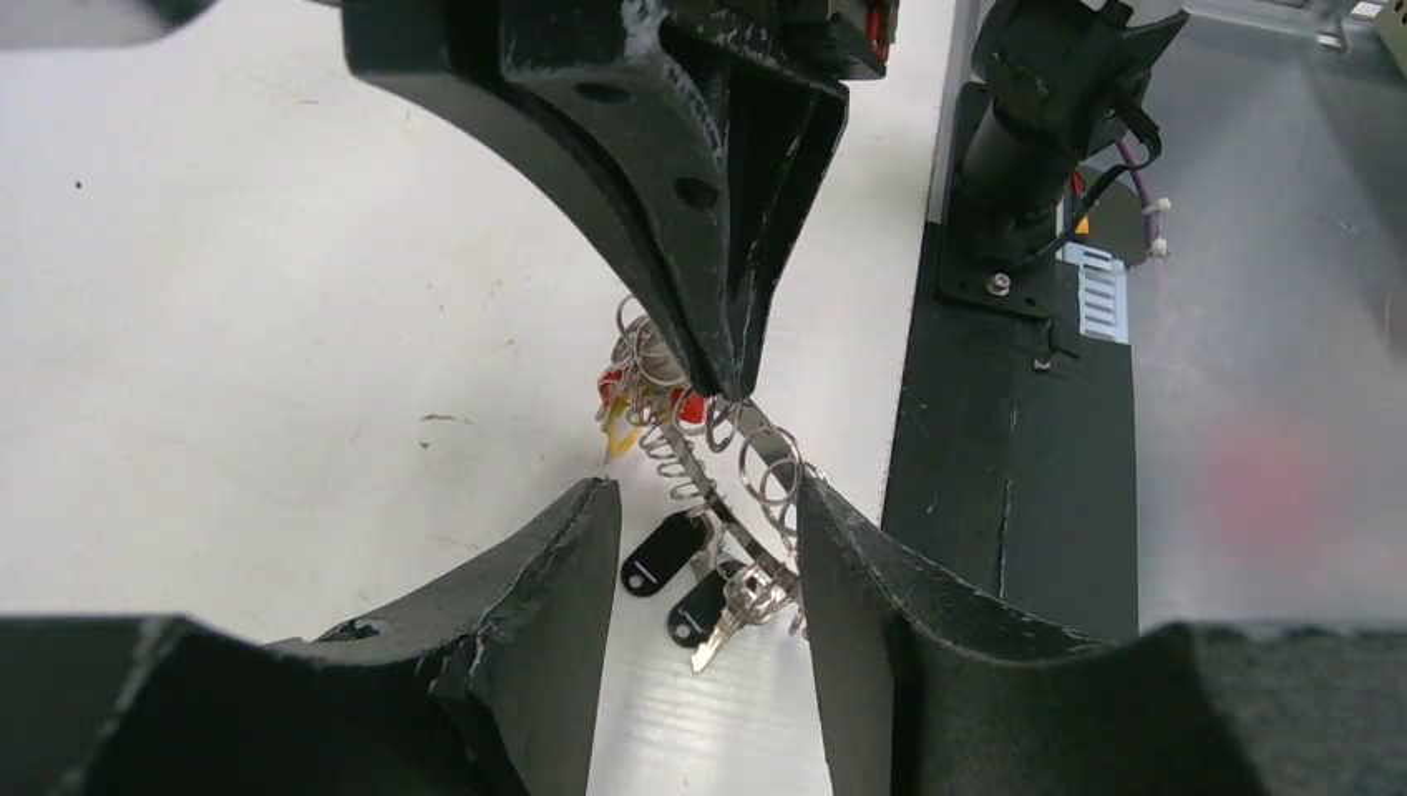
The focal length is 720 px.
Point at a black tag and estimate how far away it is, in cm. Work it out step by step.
Location: (671, 546)
Endpoints: (628, 591), (698, 518)
Apparent size = sqrt((698 - 628)^2 + (591 - 518)^2) = 101 px
Real size ≈ 4.8 cm
Depth = focal length * real size / apparent size = 720 * 4.8 / 101 = 34.2 cm
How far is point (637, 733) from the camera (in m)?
0.309
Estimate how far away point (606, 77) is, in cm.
9.7
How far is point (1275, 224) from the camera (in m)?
0.476
